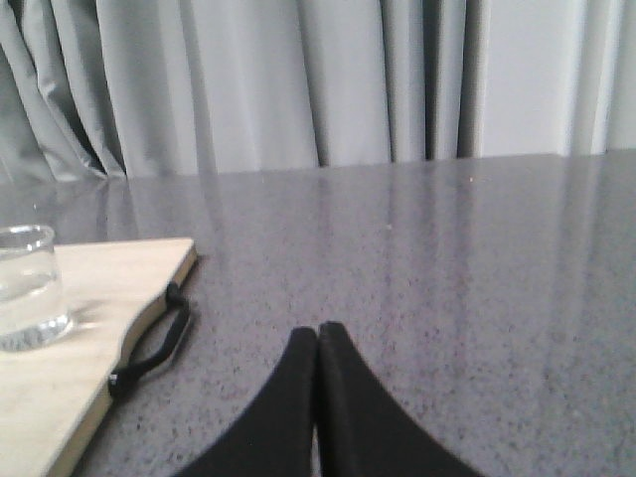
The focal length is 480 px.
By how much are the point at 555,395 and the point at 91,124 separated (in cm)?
68.0

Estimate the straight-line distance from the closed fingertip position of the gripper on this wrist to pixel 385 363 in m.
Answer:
0.166

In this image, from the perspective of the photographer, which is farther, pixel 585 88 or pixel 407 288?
pixel 585 88

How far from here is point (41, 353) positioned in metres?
0.272

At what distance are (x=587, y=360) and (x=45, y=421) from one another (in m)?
0.272

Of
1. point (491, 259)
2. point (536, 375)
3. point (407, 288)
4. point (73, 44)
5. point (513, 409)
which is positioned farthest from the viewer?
point (73, 44)

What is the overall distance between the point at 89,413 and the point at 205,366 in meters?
0.067

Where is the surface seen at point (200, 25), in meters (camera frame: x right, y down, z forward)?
(-0.175, -0.291, 0.704)

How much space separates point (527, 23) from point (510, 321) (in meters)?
0.514

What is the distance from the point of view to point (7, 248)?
11.44 inches

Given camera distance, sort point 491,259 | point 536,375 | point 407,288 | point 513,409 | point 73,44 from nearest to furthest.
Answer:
1. point 513,409
2. point 536,375
3. point 407,288
4. point 491,259
5. point 73,44

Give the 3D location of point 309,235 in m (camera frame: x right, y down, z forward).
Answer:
(-0.012, 0.007, 0.472)

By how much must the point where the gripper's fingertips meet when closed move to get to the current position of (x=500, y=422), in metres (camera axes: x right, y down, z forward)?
(0.082, 0.058, 0.110)

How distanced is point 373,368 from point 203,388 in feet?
0.304

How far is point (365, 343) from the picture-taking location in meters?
0.292

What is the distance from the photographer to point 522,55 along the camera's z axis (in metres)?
0.678

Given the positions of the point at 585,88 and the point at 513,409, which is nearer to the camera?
the point at 513,409

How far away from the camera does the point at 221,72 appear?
72.0 cm

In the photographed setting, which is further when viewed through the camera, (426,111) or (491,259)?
(426,111)

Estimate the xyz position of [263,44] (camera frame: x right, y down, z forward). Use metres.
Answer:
(-0.080, -0.254, 0.674)

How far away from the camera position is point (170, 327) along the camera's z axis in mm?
323

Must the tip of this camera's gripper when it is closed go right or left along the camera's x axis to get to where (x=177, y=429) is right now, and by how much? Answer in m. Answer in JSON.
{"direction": "left", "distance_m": 0.069}

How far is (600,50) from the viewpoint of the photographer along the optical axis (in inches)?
25.90

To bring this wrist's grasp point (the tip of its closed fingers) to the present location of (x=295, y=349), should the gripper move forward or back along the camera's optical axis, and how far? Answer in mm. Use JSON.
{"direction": "back", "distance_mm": 19}

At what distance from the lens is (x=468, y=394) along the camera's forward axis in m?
0.247

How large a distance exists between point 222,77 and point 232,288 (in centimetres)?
44.9

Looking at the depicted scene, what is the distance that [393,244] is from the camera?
0.435 m
